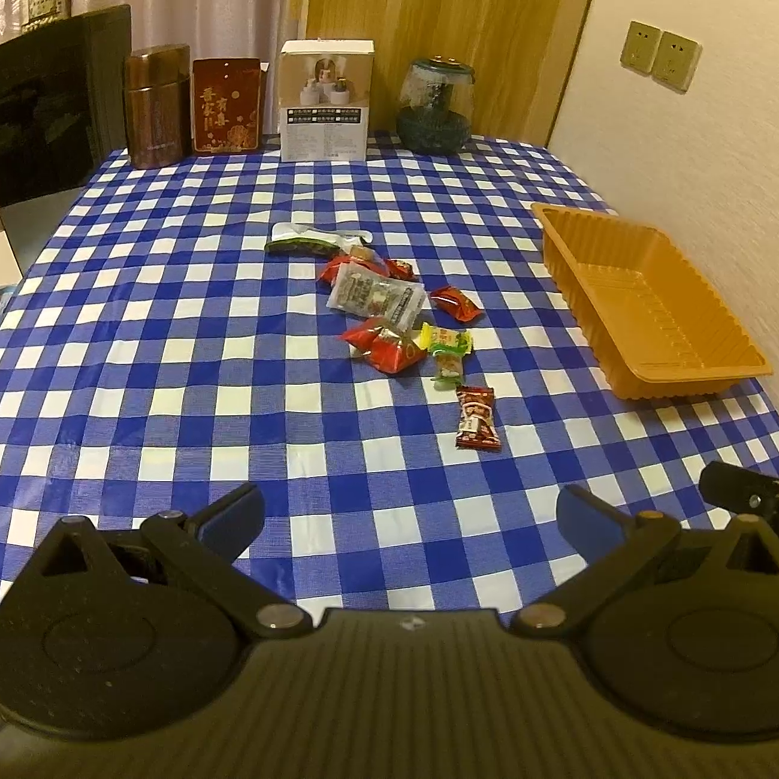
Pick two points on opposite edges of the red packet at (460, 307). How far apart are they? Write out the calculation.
Real size ≈ 4.3 cm
Edge pixels: (438, 289), (473, 319)
Size in pixels = √((473 − 438)² + (319 − 289)²) = 46 px
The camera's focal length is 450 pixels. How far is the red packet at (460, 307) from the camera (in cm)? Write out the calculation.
Depth = focal length × real size ÷ size in pixels = 450 × 4.3 ÷ 46 = 42.1 cm
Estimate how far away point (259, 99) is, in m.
0.555
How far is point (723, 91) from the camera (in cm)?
39.1
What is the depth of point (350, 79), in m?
0.528
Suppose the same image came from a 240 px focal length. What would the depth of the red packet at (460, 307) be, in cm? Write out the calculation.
Depth = focal length × real size ÷ size in pixels = 240 × 4.3 ÷ 46 = 22.4 cm
